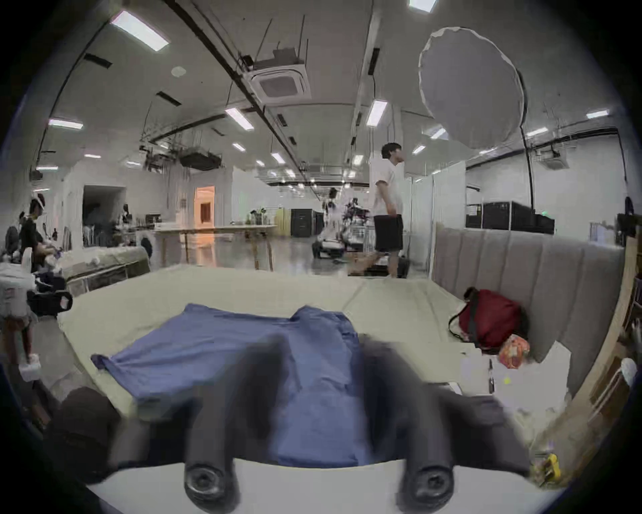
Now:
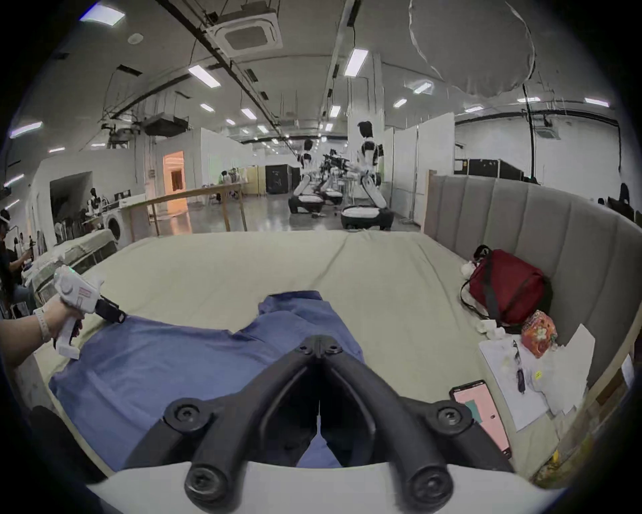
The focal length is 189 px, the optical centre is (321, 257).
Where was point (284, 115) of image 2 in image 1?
[311, 161]
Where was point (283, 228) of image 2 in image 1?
[305, 272]
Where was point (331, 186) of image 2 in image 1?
[352, 233]
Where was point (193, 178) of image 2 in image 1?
[222, 213]
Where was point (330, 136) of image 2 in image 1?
[353, 182]
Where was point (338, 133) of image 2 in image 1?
[361, 180]
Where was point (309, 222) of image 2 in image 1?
[331, 267]
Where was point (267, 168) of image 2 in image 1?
[292, 211]
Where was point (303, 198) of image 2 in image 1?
[326, 244]
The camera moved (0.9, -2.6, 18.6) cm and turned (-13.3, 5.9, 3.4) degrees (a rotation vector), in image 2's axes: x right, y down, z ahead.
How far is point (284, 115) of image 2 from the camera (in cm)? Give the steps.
Same point in image 1: (311, 161)
Lens distortion: too large to triangulate
Estimated depth ≈ 713.8 cm
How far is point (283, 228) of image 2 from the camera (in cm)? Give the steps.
Same point in image 1: (305, 272)
Lens distortion: small
Corrected for the turn = (305, 272) rotated by (13.3, -5.9, -3.4) degrees = (284, 229)
Parallax in x = 284 − 283 = 1 px, too small to triangulate
Estimated depth ≈ 295.4 cm
